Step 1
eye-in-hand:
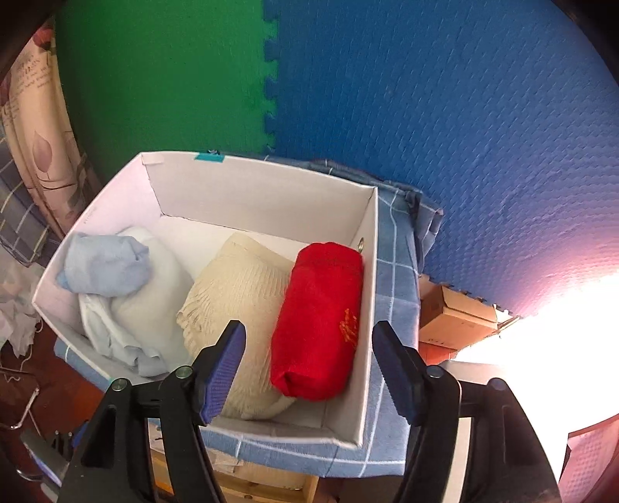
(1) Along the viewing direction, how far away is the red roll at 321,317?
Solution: roughly 15.1 centimeters
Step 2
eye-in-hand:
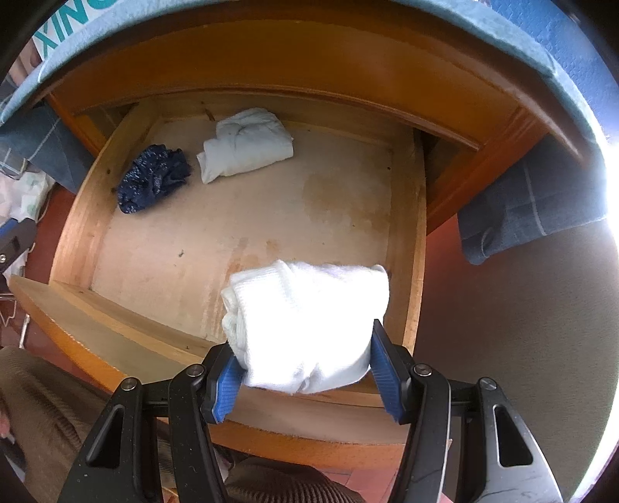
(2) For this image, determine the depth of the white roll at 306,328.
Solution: roughly 8.7 centimeters
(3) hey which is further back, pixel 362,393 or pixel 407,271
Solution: pixel 407,271
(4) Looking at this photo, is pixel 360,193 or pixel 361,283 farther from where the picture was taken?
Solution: pixel 360,193
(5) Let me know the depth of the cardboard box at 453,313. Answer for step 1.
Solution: roughly 58.3 centimeters
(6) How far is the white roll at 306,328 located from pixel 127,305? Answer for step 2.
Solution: roughly 24.3 centimeters
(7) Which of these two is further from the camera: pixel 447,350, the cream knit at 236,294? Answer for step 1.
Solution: pixel 447,350
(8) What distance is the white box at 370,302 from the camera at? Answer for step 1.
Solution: roughly 15.6 centimeters
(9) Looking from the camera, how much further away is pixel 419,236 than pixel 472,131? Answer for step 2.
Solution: roughly 7.1 centimeters
